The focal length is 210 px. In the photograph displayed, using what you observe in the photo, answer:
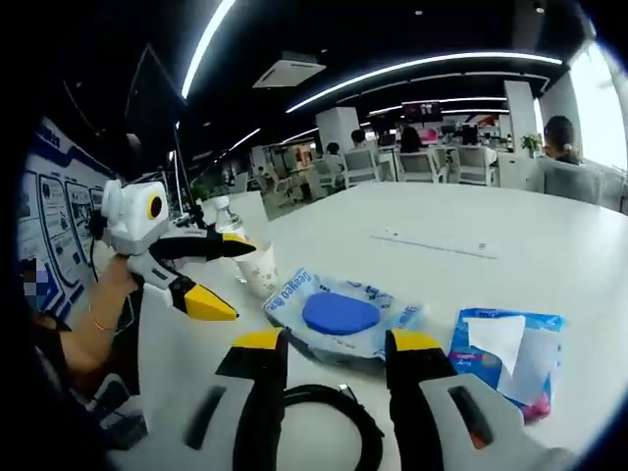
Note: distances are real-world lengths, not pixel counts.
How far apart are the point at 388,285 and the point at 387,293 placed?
37 millimetres

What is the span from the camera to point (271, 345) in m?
0.081

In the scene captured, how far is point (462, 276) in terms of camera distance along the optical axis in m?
0.276

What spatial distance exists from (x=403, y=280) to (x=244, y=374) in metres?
0.288

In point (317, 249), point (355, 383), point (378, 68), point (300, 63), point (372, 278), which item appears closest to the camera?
point (355, 383)

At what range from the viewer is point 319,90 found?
12.198ft

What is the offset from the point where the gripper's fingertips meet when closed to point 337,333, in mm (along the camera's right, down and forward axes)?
(-5, 51, 91)

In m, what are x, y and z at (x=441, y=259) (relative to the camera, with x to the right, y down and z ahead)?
(0.194, 0.036, 0.332)

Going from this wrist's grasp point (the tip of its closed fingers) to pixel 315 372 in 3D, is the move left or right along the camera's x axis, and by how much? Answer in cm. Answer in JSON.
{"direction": "left", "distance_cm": 2.9}

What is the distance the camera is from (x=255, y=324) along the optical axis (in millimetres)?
281

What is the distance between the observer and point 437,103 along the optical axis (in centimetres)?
272.8

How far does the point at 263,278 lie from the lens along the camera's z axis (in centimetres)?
31.5

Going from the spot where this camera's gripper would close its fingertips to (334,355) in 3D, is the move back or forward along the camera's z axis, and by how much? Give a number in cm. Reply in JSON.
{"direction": "forward", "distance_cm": 6.5}

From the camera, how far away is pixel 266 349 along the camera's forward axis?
7.8 centimetres

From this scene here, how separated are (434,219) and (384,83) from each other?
4.995 metres

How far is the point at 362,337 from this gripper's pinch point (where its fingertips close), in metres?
0.095

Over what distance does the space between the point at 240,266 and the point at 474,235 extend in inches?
18.06

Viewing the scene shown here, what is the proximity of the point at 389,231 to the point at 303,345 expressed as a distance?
0.345 m

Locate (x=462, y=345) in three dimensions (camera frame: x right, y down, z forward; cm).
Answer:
(10.7, 8.8, 12.9)

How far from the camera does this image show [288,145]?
4892 mm

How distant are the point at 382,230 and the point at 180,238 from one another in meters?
0.430

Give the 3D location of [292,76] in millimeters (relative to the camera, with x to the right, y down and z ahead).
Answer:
(-693, -2907, 2804)

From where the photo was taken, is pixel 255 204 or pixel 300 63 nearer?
pixel 255 204

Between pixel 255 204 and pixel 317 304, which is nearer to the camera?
pixel 317 304

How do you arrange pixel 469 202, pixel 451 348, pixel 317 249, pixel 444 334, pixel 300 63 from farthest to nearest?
1. pixel 300 63
2. pixel 469 202
3. pixel 317 249
4. pixel 444 334
5. pixel 451 348

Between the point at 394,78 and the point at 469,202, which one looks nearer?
the point at 469,202

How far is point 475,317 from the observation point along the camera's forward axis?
143mm
